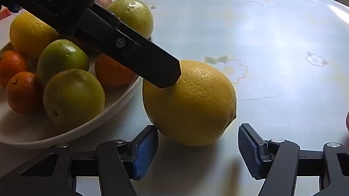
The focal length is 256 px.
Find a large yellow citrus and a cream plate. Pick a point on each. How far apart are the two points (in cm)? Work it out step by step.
Large yellow citrus: at (190, 104), depth ≈ 12.6 cm
Cream plate: at (5, 128), depth ≈ 17.5 cm
Gap in the image plane ≈ 17.2 cm
Depth gap = 17.5 − 12.6 = 4.9 cm
Distance = √(gap in the image plane² + depth gap²) = √(17.2² + 4.9²) = 17.9 cm
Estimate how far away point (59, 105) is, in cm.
16.1
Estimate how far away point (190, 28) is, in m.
0.29
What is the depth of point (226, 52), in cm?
25.6
